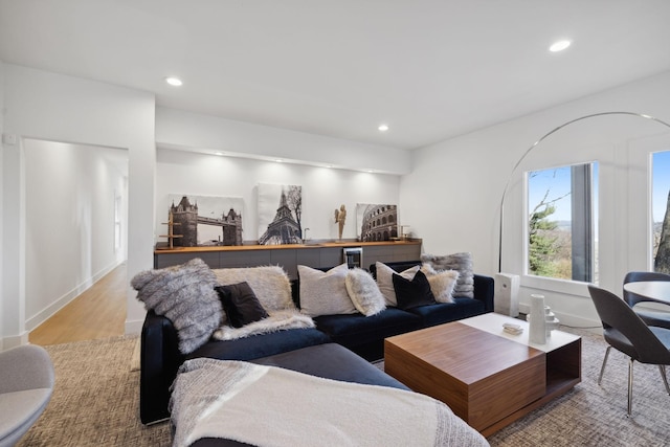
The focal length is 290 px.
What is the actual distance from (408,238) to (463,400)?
462cm

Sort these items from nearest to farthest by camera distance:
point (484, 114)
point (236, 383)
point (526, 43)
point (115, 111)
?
point (236, 383)
point (526, 43)
point (115, 111)
point (484, 114)

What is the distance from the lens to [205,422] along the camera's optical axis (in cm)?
120

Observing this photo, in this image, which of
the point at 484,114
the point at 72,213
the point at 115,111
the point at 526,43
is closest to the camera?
the point at 526,43

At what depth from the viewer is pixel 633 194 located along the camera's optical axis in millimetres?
3215

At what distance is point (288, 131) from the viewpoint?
15.9ft

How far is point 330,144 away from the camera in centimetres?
526

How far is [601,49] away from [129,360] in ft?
16.8

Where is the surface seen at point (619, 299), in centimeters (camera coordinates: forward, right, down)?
(187, 181, 49)

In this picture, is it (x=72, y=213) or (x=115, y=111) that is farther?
(x=72, y=213)

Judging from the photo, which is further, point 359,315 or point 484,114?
point 484,114

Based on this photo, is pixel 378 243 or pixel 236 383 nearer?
pixel 236 383

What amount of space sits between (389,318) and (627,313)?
163 centimetres

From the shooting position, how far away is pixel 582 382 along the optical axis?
2342 millimetres

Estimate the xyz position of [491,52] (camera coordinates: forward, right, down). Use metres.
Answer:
(2.67, 1.42, -1.55)

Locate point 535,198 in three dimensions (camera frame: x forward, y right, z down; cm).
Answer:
(416, 284, -36)

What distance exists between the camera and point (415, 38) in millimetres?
2463

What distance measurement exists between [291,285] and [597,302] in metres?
2.45

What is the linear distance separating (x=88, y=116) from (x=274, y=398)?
363 centimetres

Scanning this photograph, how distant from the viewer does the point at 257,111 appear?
4.06m

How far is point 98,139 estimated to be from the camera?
3252 mm

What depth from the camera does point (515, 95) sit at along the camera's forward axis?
356 centimetres

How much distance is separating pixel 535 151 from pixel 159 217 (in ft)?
17.8
